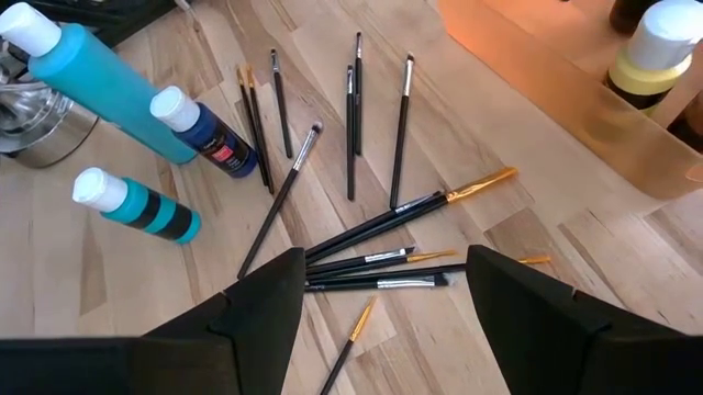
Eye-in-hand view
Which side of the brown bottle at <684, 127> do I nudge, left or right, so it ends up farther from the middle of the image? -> Left
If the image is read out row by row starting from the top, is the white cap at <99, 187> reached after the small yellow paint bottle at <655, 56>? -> Yes
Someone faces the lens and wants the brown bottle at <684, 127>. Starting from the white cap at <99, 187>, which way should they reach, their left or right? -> Left
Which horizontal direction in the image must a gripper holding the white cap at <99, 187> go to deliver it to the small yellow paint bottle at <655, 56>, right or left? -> Right
